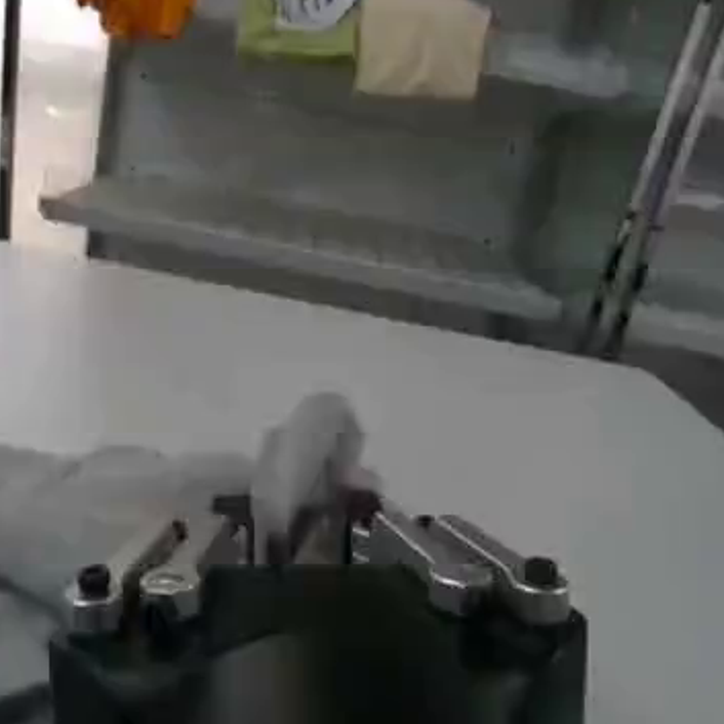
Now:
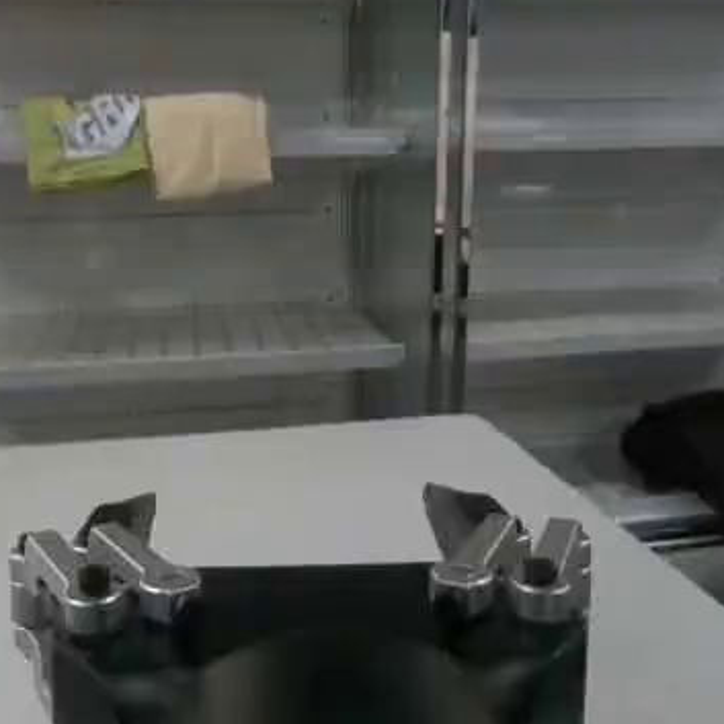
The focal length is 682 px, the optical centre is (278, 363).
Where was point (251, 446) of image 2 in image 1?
[408, 337]
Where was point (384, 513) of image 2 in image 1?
[540, 427]
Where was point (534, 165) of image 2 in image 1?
out of view
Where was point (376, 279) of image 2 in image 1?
[545, 232]
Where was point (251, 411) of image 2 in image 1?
hidden
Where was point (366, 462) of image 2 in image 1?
[524, 381]
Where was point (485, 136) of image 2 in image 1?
[717, 101]
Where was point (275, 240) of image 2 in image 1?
[450, 168]
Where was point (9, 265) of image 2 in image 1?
[185, 130]
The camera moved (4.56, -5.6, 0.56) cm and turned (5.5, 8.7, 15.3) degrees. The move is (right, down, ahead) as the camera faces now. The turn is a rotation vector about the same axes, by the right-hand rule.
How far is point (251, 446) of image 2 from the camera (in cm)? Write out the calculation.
Same point in image 1: (408, 337)
Lens distortion: small
With the camera's turn undone = (408, 337) rotated by (-5.5, -8.7, -15.3) degrees = (301, 383)
Shift in y = 383 - 446 = -63 px
Pixels from centre = 383 - 363 = 20 px
Depth = (focal length * move down - pixels from centre * move ahead) / shift = (682 * (-5.6) - 20 * 0.56) / (-63) = (-3819.2 - 11.2) / (-63) = -3830.4 / (-63) = 60.8 cm
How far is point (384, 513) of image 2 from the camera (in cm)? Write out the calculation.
Same point in image 1: (540, 427)
Lens distortion: small
With the camera's turn undone = (540, 427) rotated by (-5.5, -8.7, -15.3) degrees = (445, 433)
Shift in y = 433 - 513 = -80 px
Pixels from centre = 433 - 363 = 70 px
Depth = (focal length * move down - pixels from centre * move ahead) / shift = (682 * (-5.6) - 70 * 0.56) / (-80) = (-3819.2 - 39.2) / (-80) = -3858.4 / (-80) = 48.2 cm
